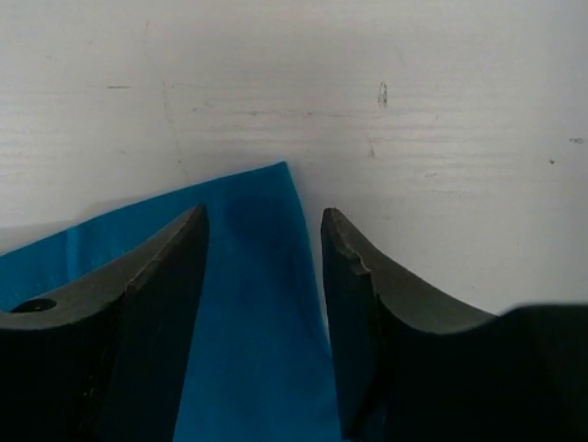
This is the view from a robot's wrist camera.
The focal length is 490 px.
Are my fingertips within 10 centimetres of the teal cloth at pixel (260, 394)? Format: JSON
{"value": true}
